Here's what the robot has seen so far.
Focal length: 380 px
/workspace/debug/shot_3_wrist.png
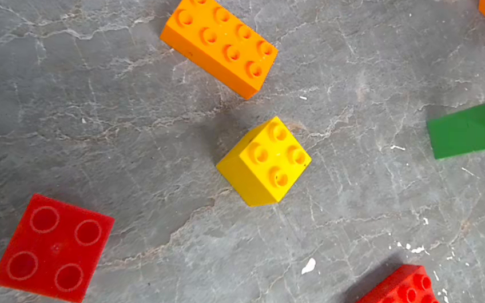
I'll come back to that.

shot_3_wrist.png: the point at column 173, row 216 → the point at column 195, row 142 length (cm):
4.0
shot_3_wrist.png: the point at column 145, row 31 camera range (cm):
22.8
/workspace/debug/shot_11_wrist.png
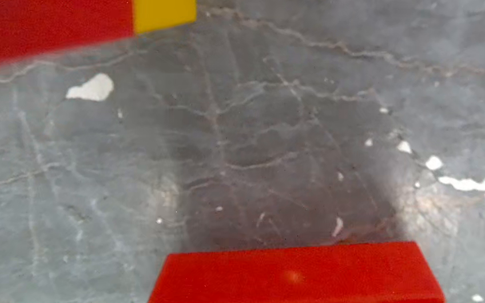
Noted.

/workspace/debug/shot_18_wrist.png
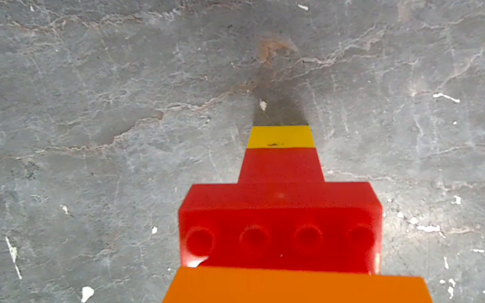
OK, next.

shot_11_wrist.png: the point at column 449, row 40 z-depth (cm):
8.5
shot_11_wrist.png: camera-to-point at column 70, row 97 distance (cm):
10.0
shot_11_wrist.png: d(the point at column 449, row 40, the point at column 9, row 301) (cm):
13.6
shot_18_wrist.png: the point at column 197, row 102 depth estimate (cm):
20.9
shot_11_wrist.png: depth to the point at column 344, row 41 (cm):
8.8
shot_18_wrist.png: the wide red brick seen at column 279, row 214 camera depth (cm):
12.2
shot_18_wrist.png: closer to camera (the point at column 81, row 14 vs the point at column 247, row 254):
point at column 247, row 254
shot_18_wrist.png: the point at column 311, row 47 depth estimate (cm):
19.4
